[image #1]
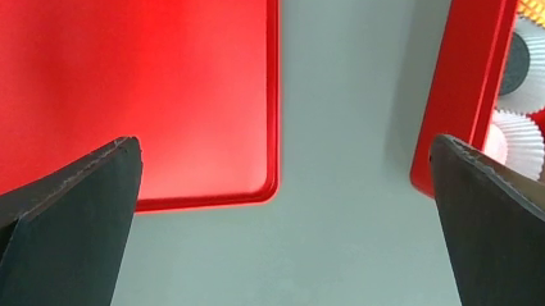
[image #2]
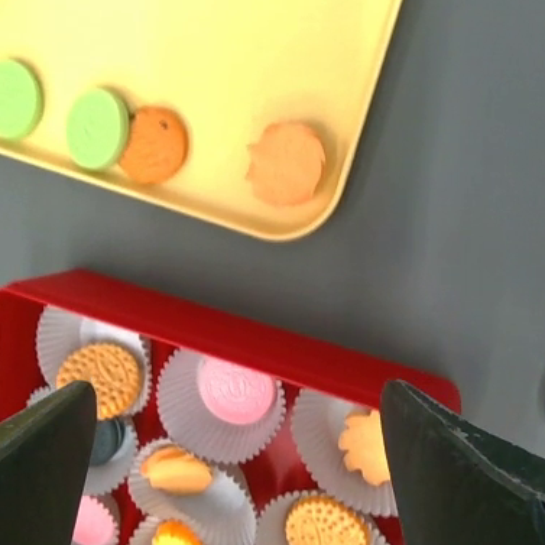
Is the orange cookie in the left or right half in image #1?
right
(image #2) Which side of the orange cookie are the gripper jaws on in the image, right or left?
right
